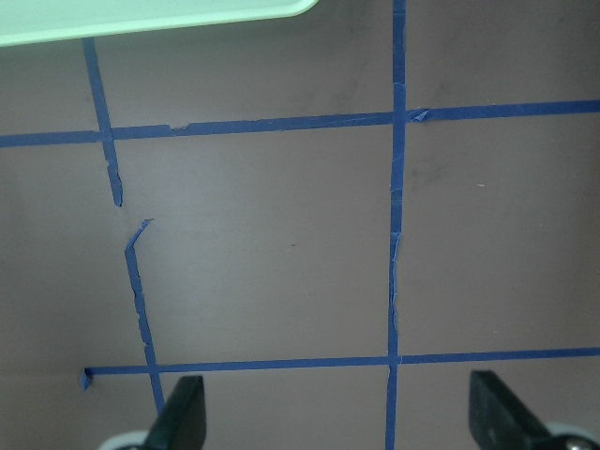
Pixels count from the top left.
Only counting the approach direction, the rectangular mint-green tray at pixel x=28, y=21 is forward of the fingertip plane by 19.1 cm.
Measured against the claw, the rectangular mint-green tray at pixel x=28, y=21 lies left.
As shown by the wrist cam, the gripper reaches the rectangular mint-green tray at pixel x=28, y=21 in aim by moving up.
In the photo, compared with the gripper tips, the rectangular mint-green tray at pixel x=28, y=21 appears higher.
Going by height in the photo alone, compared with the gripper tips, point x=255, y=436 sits lower.
